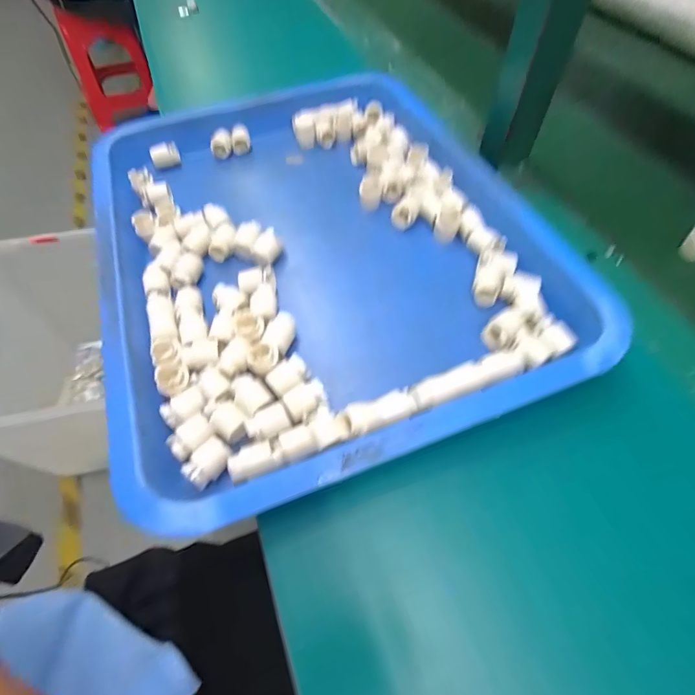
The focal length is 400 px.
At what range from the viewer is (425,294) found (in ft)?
1.08

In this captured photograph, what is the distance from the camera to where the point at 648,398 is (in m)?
0.30

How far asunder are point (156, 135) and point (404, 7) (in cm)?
113.0

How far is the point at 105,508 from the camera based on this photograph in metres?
1.04

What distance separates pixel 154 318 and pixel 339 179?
9.30 inches

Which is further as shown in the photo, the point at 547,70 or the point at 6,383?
the point at 6,383

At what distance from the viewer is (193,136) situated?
45.2 centimetres

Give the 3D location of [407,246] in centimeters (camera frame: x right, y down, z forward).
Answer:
(5.3, -8.9, 35.5)

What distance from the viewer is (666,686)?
25.9 centimetres

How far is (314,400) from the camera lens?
0.849 feet

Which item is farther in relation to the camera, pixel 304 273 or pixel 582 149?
pixel 582 149

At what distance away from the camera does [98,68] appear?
2063 mm

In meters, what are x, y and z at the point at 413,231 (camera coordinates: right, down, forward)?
(0.060, -0.106, 0.364)

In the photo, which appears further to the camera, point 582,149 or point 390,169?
point 582,149

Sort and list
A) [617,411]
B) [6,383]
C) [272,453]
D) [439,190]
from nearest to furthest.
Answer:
[272,453]
[617,411]
[439,190]
[6,383]

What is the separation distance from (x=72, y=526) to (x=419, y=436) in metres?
1.05

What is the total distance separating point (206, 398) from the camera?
264 mm

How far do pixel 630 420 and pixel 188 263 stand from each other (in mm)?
378

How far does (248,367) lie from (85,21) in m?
2.29

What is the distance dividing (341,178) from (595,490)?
37.1 centimetres

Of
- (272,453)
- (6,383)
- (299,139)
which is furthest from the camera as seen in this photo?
(6,383)

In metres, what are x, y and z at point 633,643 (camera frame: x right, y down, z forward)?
(0.202, 0.209, 0.282)

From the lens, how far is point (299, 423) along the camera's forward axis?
25.5 cm
